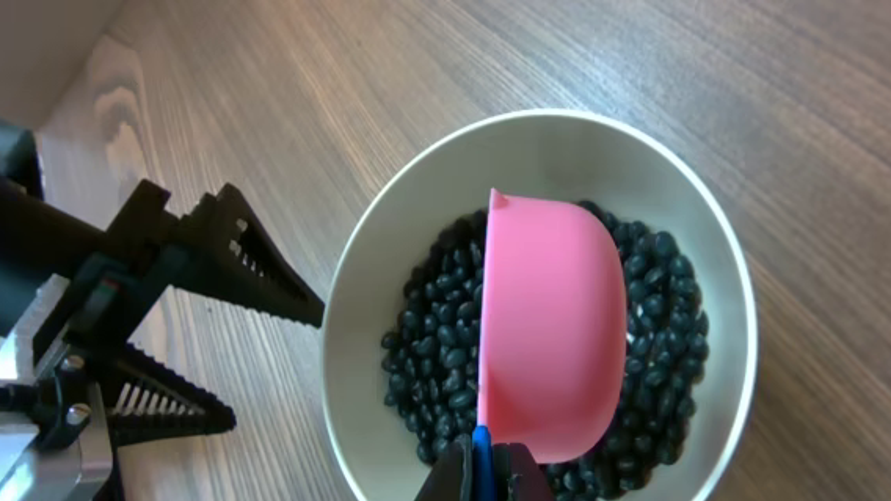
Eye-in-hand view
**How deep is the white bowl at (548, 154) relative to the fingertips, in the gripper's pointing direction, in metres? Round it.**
0.14 metres

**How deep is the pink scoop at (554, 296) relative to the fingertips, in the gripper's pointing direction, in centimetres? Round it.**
4 centimetres

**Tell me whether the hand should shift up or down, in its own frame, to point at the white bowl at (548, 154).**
Up

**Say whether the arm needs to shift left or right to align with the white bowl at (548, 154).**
Right

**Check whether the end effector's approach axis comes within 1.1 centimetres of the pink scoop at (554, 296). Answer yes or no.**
No

